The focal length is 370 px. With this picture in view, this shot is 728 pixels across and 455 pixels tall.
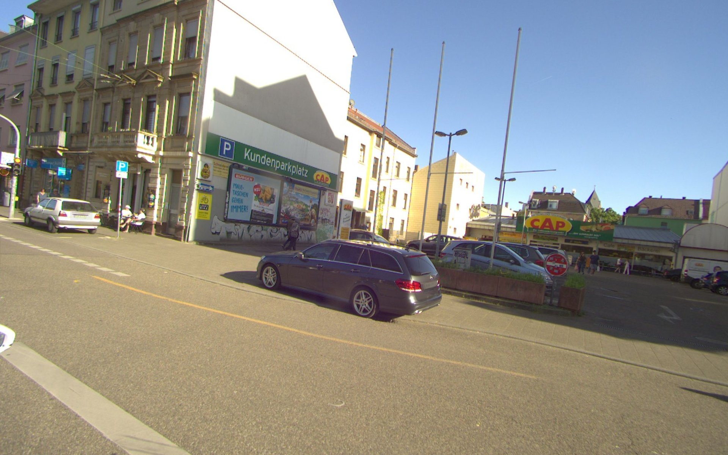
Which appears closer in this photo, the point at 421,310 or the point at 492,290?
the point at 421,310

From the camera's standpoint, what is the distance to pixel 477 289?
11.1 m

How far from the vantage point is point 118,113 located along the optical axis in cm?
2097

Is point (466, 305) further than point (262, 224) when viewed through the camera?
No

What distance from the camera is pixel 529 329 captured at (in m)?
8.41

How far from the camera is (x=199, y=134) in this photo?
1765cm

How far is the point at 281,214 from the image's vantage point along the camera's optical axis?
74.3 ft

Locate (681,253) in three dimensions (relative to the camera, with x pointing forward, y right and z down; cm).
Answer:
(4311, 3635, 174)

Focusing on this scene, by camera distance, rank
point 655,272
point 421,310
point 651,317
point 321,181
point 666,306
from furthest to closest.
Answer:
point 655,272
point 321,181
point 666,306
point 651,317
point 421,310

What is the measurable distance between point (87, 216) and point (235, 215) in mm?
6282

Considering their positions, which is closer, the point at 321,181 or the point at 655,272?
the point at 321,181

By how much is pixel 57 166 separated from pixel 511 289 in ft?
95.4

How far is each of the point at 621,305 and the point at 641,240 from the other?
124ft

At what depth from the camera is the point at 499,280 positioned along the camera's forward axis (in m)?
10.8

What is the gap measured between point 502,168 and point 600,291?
10.0m

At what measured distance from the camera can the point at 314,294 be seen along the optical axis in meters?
8.74

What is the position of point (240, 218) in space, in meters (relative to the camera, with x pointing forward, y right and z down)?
(20.11, -6.74, -1.00)

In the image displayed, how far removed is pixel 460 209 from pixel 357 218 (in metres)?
17.6

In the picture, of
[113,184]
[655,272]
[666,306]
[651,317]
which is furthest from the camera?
[655,272]

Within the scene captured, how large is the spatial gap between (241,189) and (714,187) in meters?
77.9

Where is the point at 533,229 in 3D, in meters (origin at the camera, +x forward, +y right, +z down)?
(48.97, 21.95, -1.01)

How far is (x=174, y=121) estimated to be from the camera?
61.4 feet

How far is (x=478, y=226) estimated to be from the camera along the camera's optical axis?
53376mm
